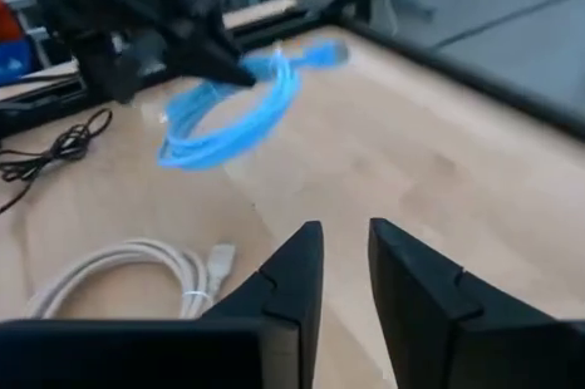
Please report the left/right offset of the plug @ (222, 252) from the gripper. 77 millimeters to the left
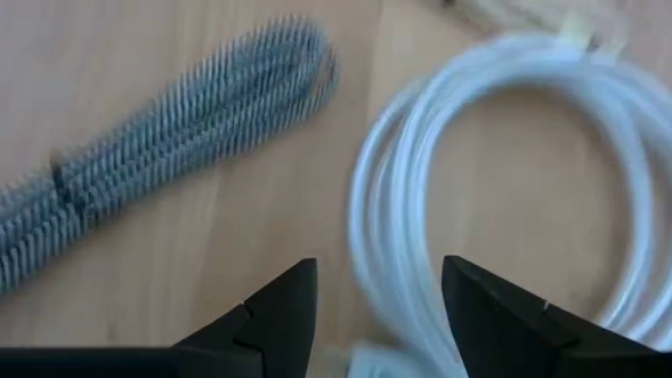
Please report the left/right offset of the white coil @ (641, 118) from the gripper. 119 millimeters to the right
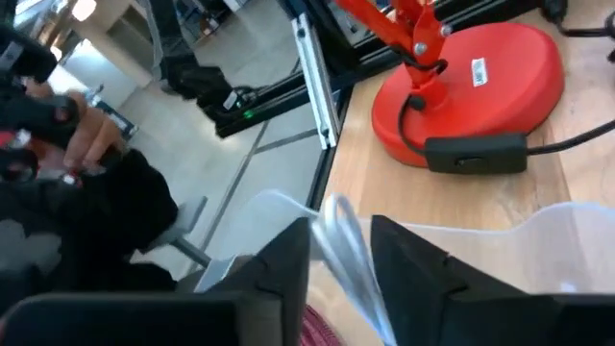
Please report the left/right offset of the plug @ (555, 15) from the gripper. 188 millimeters to the right
